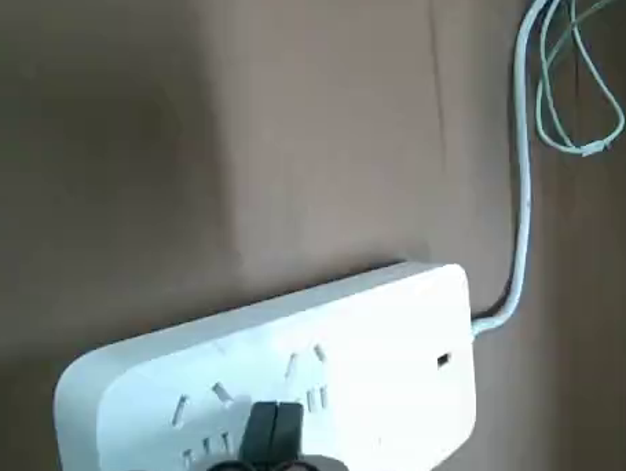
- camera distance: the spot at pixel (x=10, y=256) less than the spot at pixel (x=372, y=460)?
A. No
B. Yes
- B
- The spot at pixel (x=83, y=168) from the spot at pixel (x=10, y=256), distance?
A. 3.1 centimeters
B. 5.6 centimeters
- A
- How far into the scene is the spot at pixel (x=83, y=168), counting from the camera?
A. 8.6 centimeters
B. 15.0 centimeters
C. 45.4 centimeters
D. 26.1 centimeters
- B
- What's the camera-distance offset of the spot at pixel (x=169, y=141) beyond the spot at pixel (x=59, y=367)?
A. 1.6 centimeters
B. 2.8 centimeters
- B
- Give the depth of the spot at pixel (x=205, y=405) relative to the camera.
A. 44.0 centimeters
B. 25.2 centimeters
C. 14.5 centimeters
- C
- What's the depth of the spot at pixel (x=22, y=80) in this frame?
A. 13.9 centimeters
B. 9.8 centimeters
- A
